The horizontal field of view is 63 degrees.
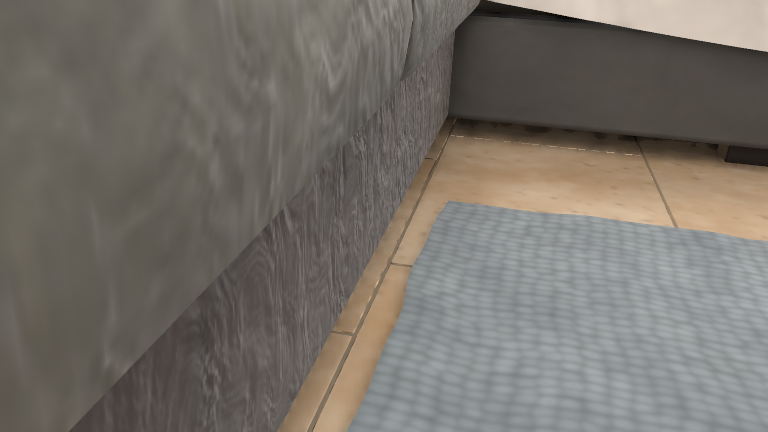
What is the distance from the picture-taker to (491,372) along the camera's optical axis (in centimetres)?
62.9

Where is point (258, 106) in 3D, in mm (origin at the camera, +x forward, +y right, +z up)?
(242, -48, 42)

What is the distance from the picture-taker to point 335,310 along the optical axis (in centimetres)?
60.6

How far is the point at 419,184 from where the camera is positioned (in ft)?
3.630

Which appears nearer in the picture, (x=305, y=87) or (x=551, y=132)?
(x=305, y=87)

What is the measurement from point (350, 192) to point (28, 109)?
0.474 meters

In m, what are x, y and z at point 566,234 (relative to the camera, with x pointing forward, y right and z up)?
(0.926, 0.268, -0.027)

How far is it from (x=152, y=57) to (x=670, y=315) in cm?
71.2

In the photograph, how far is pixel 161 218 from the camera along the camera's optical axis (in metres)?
0.186

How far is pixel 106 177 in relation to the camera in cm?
15.7

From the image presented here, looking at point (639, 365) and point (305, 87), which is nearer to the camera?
point (305, 87)

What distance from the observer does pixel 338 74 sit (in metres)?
0.341

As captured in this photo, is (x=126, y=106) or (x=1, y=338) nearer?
(x=1, y=338)

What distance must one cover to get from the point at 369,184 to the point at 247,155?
443mm

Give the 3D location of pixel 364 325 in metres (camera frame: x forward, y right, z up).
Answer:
(0.705, -0.022, -0.122)

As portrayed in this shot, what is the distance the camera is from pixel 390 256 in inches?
33.83

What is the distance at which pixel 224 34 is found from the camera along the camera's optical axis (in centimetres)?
21.3

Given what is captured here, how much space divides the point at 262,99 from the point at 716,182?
1151mm

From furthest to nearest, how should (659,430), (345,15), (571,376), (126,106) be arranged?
(571,376) → (659,430) → (345,15) → (126,106)

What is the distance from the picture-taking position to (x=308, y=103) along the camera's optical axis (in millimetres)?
300

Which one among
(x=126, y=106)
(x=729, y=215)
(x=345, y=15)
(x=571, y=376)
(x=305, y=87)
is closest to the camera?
(x=126, y=106)

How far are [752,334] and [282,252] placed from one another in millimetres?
567

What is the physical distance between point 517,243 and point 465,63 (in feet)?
1.777
